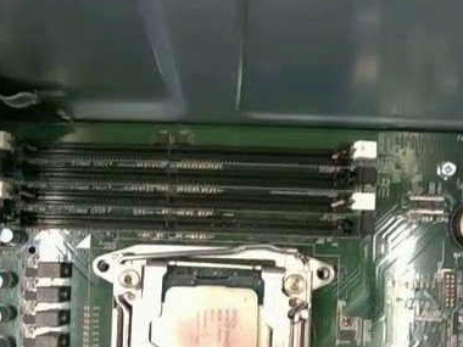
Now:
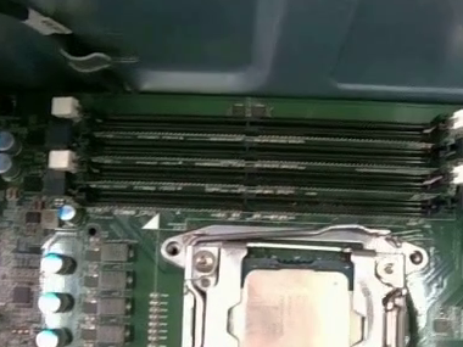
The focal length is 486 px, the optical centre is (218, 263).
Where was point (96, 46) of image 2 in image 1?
[26, 85]
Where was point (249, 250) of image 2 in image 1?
[170, 268]
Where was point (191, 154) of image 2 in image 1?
[119, 179]
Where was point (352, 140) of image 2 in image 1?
[267, 165]
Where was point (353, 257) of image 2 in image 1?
[264, 274]
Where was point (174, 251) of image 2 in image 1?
[105, 268]
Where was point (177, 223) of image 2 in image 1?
[107, 242]
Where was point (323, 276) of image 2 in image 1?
[235, 292]
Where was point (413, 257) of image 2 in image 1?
[321, 273]
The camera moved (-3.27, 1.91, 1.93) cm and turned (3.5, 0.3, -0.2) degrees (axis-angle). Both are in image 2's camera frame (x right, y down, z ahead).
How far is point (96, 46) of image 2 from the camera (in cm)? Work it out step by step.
In image 1: (26, 85)
Lens distortion: small
Without the rotation = (26, 85) rotated by (-3.5, -0.3, 0.2) degrees = (28, 117)
Shift in y = 117 - 46 = 71 px
Pixels from centre = 117 - 263 = -146 px
Depth = (focal length * move down - pixels from centre * move ahead) / shift = (486 * 1.91 - (-146) * 1.93) / 71 = (928.26 - (-281.78)) / 71 = 1210.04 / 71 = 17.0 cm
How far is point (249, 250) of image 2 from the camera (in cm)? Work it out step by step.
In image 1: (170, 268)
Lens distortion: small
Without the rotation = (170, 268) rotated by (-3.5, -0.3, 0.2) degrees = (167, 298)
Shift in x = 167 - 249 = -82 px
Pixels from centre = 167 - 218 = -51 px
Depth = (focal length * move right - pixels from centre * move ahead) / shift = (486 * (-3.27) - (-51) * 1.93) / (-82) = (-1589.22 - (-98.43)) / (-82) = -1490.79 / (-82) = 18.2 cm
